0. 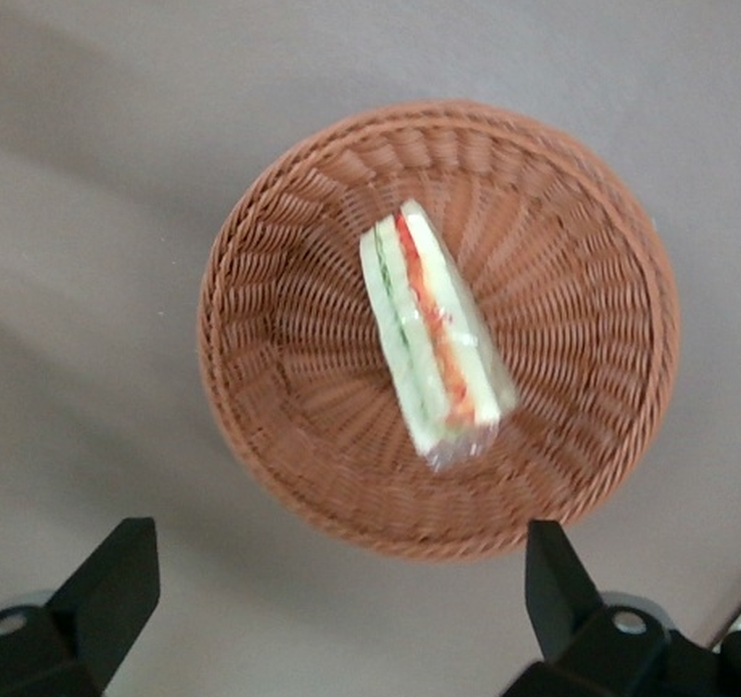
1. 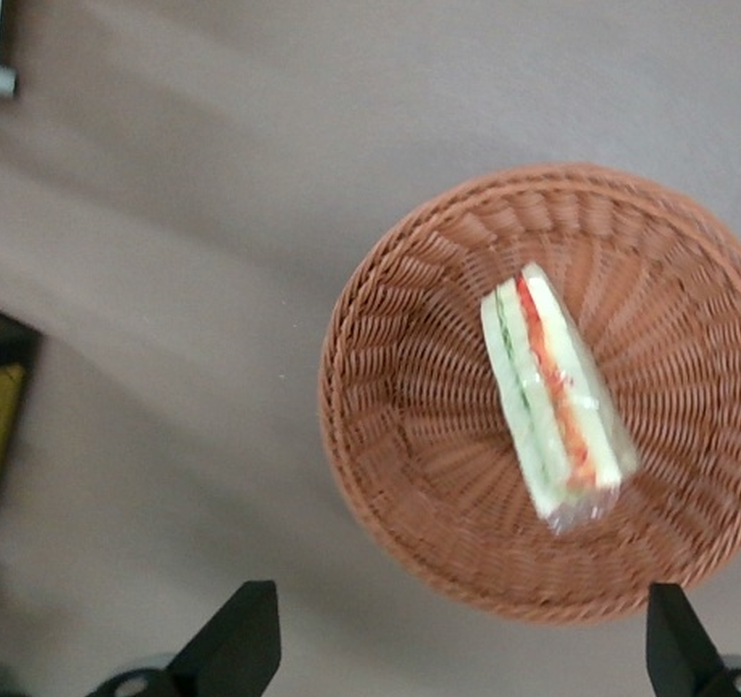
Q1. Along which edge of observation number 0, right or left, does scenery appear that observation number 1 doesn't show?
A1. Right.

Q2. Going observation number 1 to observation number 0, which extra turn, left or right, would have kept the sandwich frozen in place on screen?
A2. Left.

